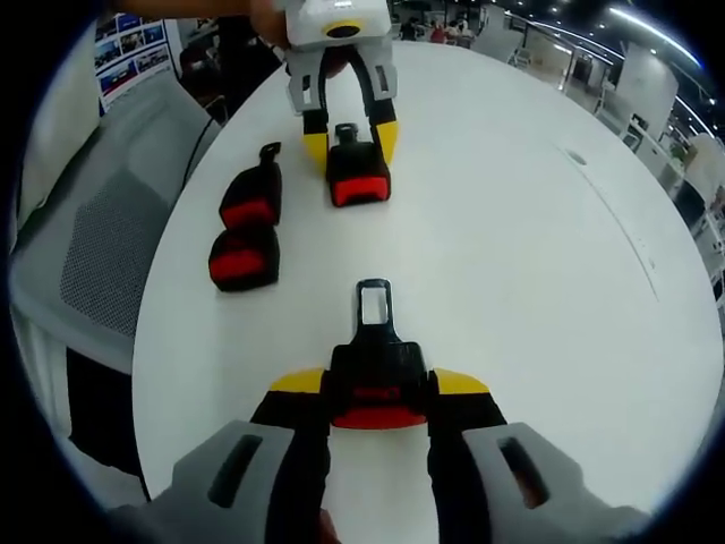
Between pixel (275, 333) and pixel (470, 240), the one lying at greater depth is pixel (470, 240).
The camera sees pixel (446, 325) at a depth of 14.8 cm.
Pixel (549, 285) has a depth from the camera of 15.9 cm.
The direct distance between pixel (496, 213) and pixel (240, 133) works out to 39.8 cm.
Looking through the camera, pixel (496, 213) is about 20.0 cm away.
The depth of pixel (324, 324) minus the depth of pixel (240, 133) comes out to -16.4 cm.
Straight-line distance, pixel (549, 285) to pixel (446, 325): 10.4 cm.
